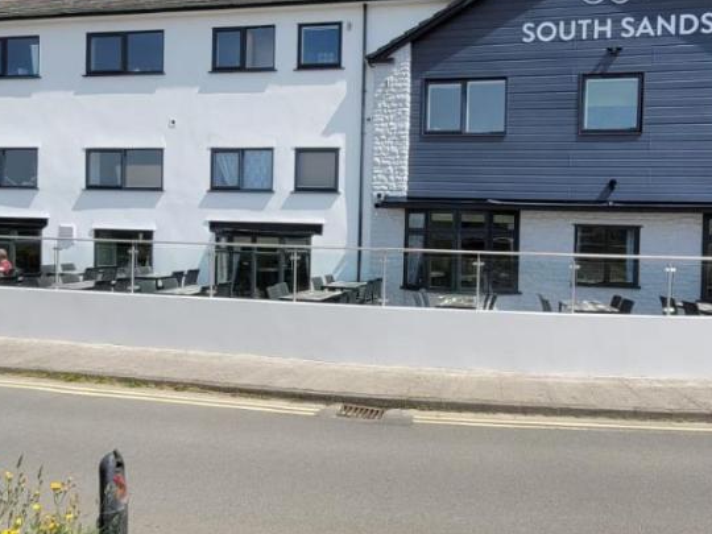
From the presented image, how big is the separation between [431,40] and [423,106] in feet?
5.72

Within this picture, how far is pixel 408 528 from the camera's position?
571cm

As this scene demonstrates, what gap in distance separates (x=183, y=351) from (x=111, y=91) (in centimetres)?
1121

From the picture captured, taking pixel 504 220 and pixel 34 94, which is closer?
pixel 504 220

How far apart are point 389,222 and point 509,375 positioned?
771 cm

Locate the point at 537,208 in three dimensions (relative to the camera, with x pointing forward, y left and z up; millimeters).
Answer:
(16871, -4530, 1456)

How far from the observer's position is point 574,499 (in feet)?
20.8

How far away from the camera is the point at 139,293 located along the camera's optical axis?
1400cm

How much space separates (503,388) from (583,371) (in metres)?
1.76

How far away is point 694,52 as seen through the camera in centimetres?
1571

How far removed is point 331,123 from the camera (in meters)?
19.0

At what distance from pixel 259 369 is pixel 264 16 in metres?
12.1

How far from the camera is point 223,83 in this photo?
791 inches

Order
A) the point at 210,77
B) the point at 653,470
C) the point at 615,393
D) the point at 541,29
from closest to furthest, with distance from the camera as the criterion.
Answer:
1. the point at 653,470
2. the point at 615,393
3. the point at 541,29
4. the point at 210,77

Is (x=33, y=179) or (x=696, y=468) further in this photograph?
(x=33, y=179)

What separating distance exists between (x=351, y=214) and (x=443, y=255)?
21.0ft

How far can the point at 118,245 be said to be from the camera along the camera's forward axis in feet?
48.6

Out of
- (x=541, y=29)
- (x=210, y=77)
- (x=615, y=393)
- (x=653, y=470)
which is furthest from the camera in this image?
(x=210, y=77)

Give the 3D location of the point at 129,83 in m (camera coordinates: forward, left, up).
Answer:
(21.01, 6.50, 5.41)

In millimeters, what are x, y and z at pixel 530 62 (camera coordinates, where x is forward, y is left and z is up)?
(17057, -4441, 5155)

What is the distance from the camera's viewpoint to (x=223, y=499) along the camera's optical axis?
633cm

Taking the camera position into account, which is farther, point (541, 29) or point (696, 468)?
point (541, 29)

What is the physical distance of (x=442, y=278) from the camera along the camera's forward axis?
42.3ft
